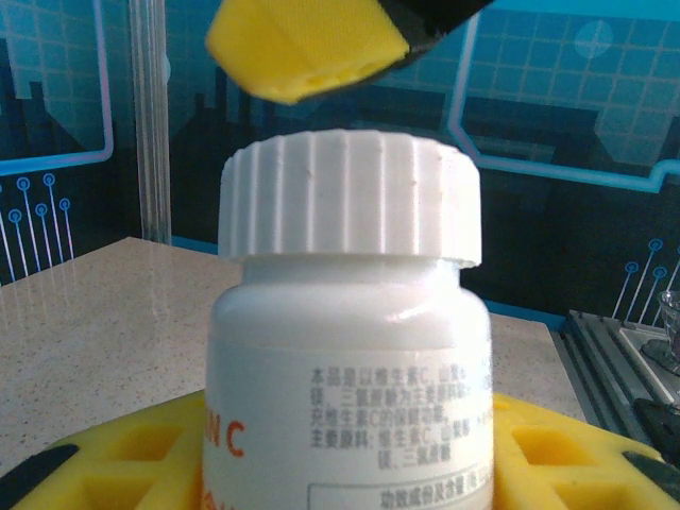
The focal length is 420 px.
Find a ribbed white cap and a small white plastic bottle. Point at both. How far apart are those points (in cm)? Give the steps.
Ribbed white cap: pixel (326, 191), depth ≈ 4.8 cm
Small white plastic bottle: pixel (347, 388), depth ≈ 4.5 cm
Offset across the image ≈ 2.2 cm
Depth offset = 4.8 - 4.5 = 0.3 cm
Straight-line distance = √(offset across the image² + depth offset²) = √(2.2² + 0.3²) = 2.2 cm
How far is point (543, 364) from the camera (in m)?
0.493
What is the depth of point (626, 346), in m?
0.543
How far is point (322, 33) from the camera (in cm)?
10.9
